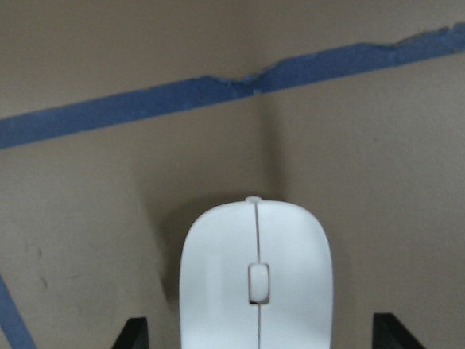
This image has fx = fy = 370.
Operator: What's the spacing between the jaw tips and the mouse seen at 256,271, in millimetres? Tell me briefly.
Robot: Right now, the mouse seen at 256,271 is 40 millimetres from the gripper tips.
